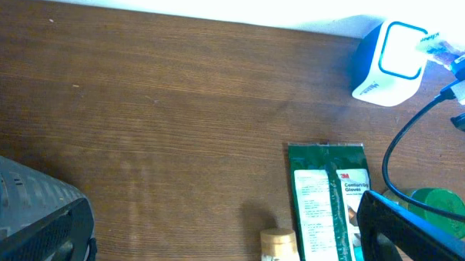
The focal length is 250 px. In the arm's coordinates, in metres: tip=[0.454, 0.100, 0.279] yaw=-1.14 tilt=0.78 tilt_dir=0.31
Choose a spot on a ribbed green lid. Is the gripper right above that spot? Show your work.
Ribbed green lid: pixel (438, 198)
Spot straight below the gripper: (194, 205)
Gap right in the picture ≈ 0.323 m
Gap up in the picture ≈ 0.012 m
Picture right, in the arm's axes = (cos(yaw), sin(yaw)) = (cos(-1.14), sin(-1.14)) = (0.418, -0.909)
Picture up, in the arm's axes = (-sin(yaw), cos(yaw)) = (0.909, 0.418)
Move = gap right × picture right + gap up × picture up = 0.323 × (0.418, -0.909) + 0.012 × (0.909, 0.418) = (0.146, -0.289) m
Target = tip + move = (0.454, 0.100) + (0.146, -0.289) = (0.600, -0.189) m
Distance to move = √(0.146² + (-0.289)²) = 0.324 m
Lined up (within 0.02 m)? 0.324 ≥ 0.02, so no
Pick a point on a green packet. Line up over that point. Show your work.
Green packet: pixel (329, 165)
Spot straight below the gripper: (194, 205)
Gap right in the picture ≈ 0.215 m
Gap up in the picture ≈ 0.063 m
Picture right, in the arm's axes = (cos(yaw), sin(yaw)) = (cos(-1.14), sin(-1.14)) = (0.418, -0.909)
Picture up, in the arm's axes = (-sin(yaw), cos(yaw)) = (0.909, 0.418)
Move = gap right × picture right + gap up × picture up = 0.215 × (0.418, -0.909) + 0.063 × (0.909, 0.418) = (0.147, -0.169) m
Target = tip + move = (0.454, 0.100) + (0.147, -0.169) = (0.601, -0.069) m
Distance to move = √(0.147² + (-0.169)²) = 0.224 m
Lined up to begin with (within 0.02 m)? 0.224 ≥ 0.02, so no
